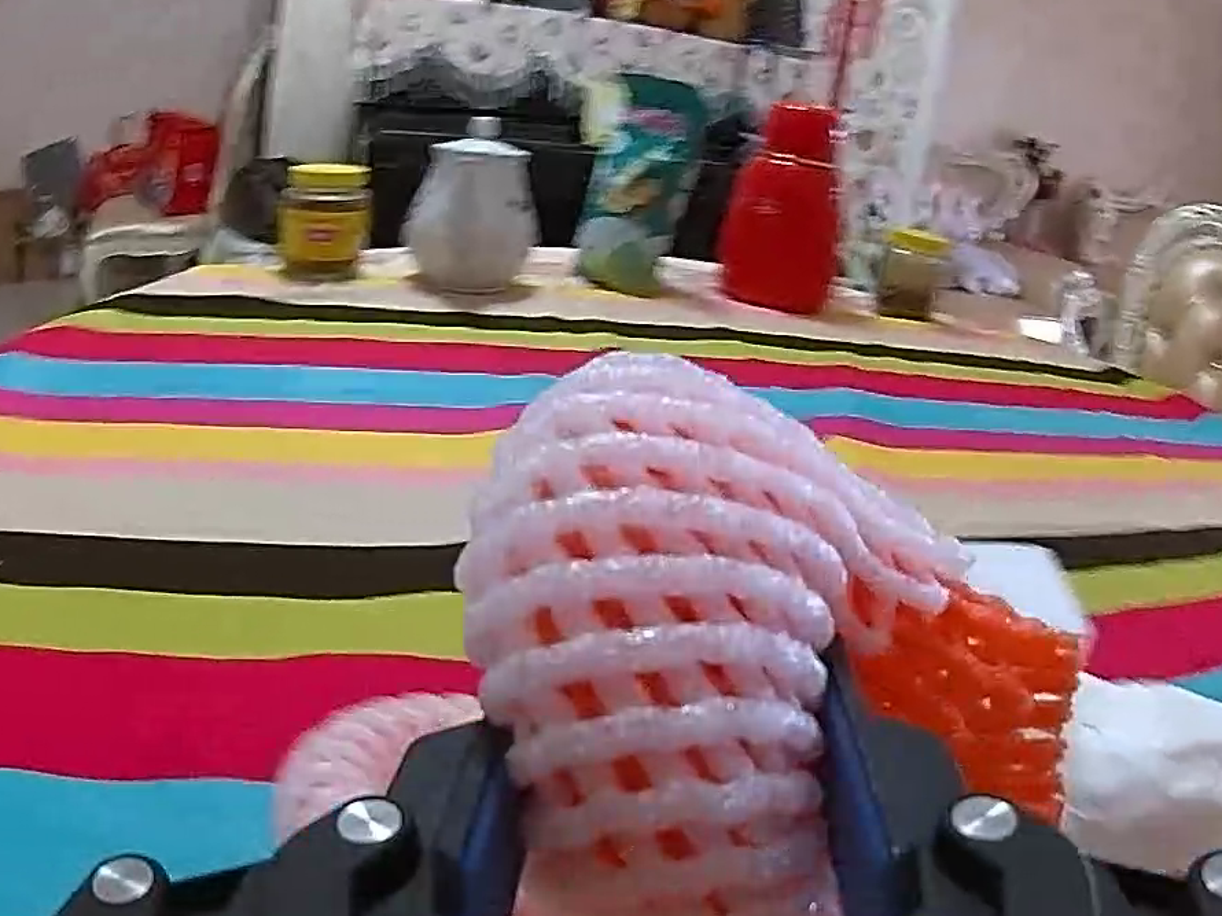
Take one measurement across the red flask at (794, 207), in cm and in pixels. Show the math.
Real size ≈ 12.7 cm
Endpoints: (730, 202), (838, 211)
Size in the image = sqrt((838 - 730)^2 + (211 - 202)^2) = 108 px
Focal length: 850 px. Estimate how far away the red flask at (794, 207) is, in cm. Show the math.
Depth = focal length * real size / size in the image = 850 * 12.7 / 108 = 100.0 cm
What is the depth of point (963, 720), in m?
0.128
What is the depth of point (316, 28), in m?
2.283
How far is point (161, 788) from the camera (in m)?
0.224
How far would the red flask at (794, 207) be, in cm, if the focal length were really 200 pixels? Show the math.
Depth = focal length * real size / size in the image = 200 * 12.7 / 108 = 23.5 cm
